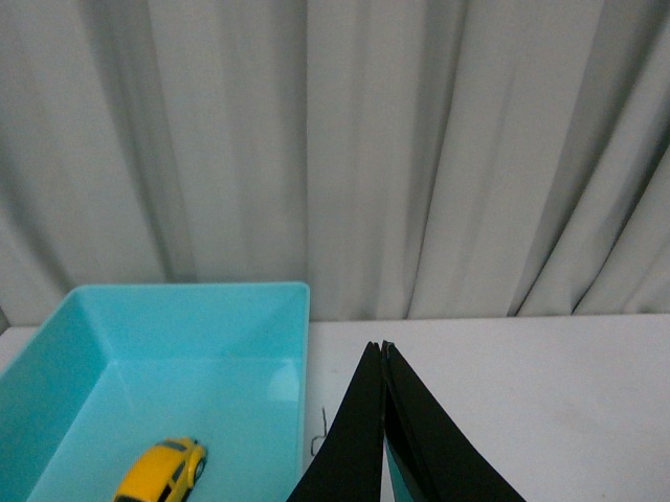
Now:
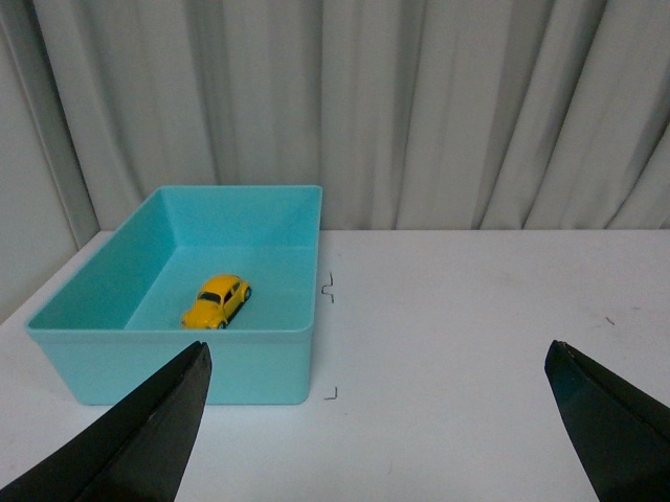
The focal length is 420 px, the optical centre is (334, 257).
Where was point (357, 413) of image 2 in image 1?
hidden
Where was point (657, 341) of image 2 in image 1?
out of view
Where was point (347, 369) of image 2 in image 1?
hidden
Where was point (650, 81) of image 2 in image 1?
out of view
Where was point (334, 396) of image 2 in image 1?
hidden
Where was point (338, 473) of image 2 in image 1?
out of view
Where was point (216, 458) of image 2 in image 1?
out of view
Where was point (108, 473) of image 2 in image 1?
on the gripper
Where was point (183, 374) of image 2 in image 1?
on the gripper
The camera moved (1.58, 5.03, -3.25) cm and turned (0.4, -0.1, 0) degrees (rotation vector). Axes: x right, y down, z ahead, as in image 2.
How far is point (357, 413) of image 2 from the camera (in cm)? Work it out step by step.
Same point in image 1: hidden, so can't triangulate
Depth ~ 38.9 cm
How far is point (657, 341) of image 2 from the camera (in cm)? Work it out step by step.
Same point in image 1: out of view, so can't triangulate
Depth ~ 48.0 cm
